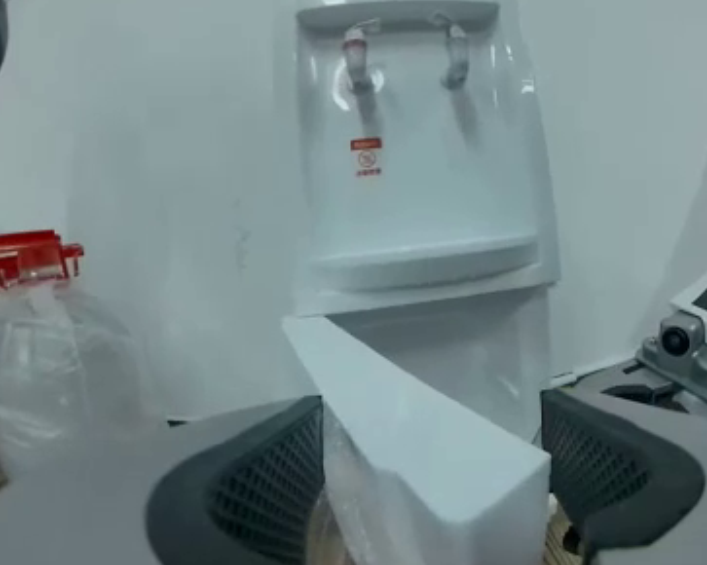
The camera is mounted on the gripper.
is point (421, 310) closer than 20 centimetres to the camera
Answer:
no
camera to point (474, 63) distance pls
Answer in a sentence.
Answer:
It's roughly 27 centimetres from the lens.
From this vantage point, how far off is point (349, 49)? Tell me briefly.
Answer:
Looks like 25 centimetres.
Which is nearest the camera out of point (661, 53) and point (312, 143)? Answer in a sentence.
Answer:
It's point (312, 143).
If you measured straight from point (661, 53) to point (349, 49) with a ruler, what would you get? Tell me briefly.
Answer:
93 centimetres
Where along the depth axis is point (674, 57), counting from the camera? Tell me briefly.
Answer:
37 centimetres or so.
Looking at this photo, what's the depth of point (187, 308)? Answer in a sentence.
Answer:
Point (187, 308) sits about 66 centimetres away.
